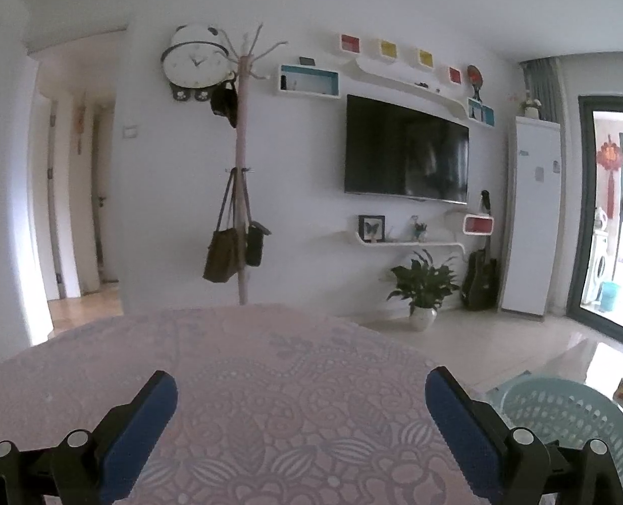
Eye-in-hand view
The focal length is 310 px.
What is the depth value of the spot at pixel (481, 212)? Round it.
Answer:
2.3 m
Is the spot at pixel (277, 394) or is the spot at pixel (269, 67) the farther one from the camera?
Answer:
the spot at pixel (269, 67)
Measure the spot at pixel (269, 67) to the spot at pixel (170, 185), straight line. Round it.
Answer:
0.9 m
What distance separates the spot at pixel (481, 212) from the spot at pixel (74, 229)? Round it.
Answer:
3.8 m
